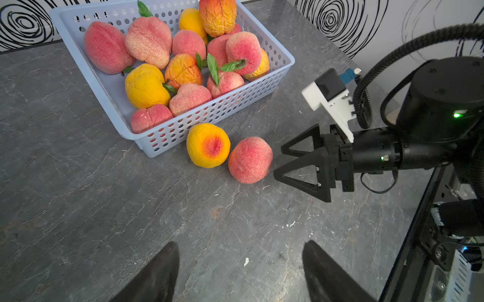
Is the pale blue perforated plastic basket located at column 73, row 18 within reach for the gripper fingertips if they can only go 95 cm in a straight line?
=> Yes
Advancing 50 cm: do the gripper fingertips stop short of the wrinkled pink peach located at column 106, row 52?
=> No
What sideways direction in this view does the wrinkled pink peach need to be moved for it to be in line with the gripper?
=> right
